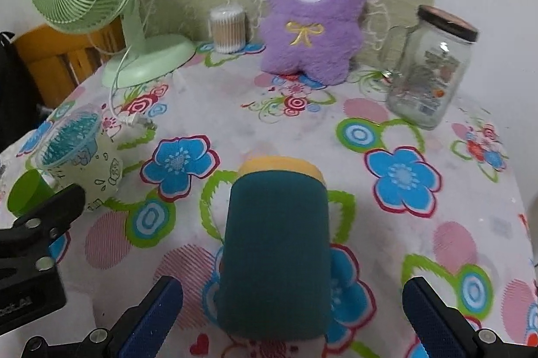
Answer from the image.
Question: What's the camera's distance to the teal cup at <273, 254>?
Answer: 13.5 cm.

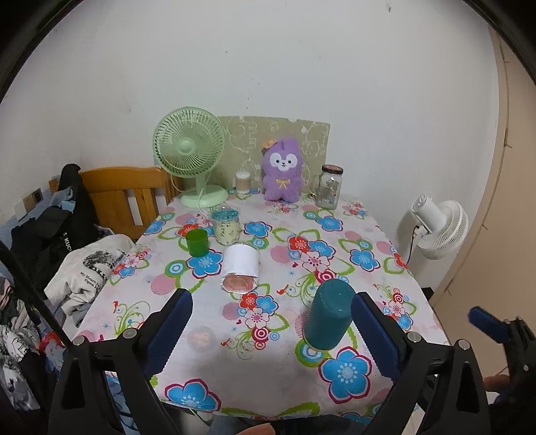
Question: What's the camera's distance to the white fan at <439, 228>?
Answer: 63.9 cm.

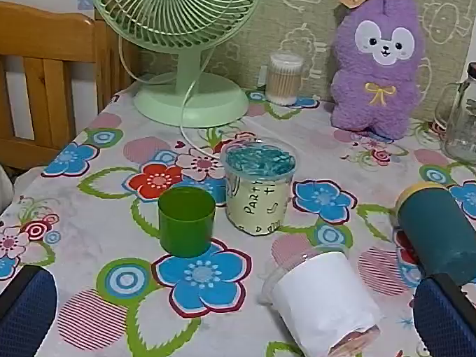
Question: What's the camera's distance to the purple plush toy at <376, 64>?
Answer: 58.7 cm.

